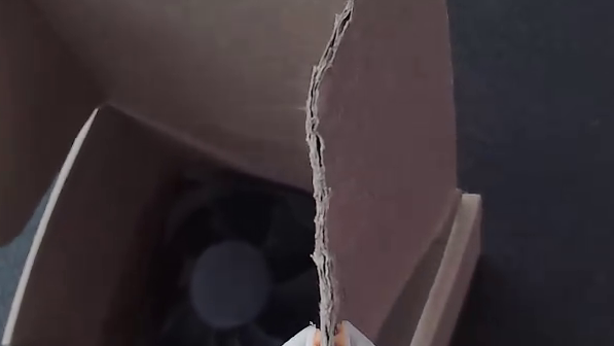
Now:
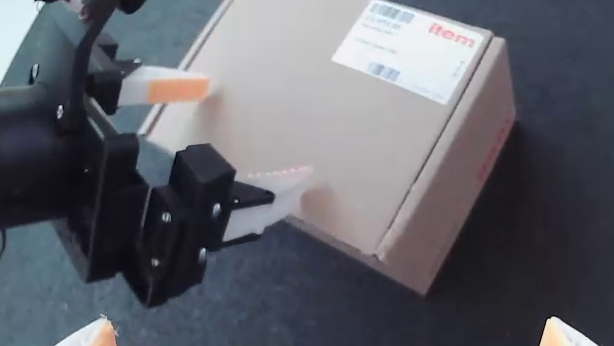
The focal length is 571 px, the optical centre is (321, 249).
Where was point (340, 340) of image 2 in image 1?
out of view
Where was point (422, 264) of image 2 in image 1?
out of view
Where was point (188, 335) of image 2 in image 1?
out of view
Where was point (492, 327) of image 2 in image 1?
out of view
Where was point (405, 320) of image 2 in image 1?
out of view
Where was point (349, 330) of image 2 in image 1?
out of view
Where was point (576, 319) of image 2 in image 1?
out of view
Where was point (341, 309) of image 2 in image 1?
out of view
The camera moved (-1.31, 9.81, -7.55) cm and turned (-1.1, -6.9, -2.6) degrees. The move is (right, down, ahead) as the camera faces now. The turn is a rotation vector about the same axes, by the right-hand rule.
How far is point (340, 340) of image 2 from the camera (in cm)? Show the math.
Match in image 1: out of view, so can't triangulate
Depth by eye: about 33.2 cm
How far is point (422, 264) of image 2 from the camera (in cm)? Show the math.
Match in image 1: out of view, so can't triangulate
Depth by eye: about 28.8 cm
